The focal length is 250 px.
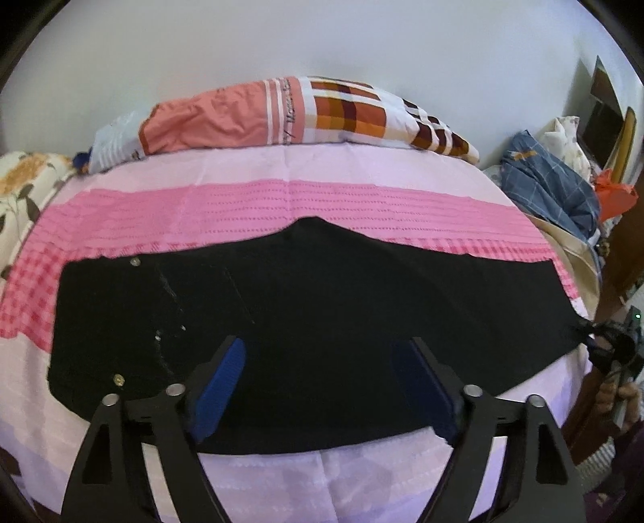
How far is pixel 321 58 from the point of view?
440 mm

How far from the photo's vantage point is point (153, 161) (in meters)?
0.376

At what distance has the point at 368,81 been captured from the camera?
0.508m

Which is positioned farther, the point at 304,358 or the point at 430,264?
the point at 430,264

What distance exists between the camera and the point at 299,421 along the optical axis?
0.535 feet

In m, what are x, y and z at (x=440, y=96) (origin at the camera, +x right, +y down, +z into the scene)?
(0.363, -0.541, 0.556)

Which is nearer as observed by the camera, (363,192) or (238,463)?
(238,463)

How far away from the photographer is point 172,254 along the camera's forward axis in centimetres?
21.1

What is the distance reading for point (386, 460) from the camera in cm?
15.3

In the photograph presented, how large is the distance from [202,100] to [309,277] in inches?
17.84

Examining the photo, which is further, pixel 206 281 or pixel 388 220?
pixel 388 220

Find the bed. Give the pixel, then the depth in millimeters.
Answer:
[282,201], 336 millimeters

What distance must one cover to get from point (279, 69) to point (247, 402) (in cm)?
65.3

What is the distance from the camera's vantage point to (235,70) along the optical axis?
41.6 centimetres

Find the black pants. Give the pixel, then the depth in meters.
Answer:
(306, 306), 0.225 meters

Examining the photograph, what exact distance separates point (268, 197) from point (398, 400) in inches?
11.85

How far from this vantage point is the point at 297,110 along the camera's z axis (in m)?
0.412

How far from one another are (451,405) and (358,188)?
1.225 ft

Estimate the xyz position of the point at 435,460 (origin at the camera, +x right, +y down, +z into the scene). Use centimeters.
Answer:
(9.7, 16.1, 15.0)
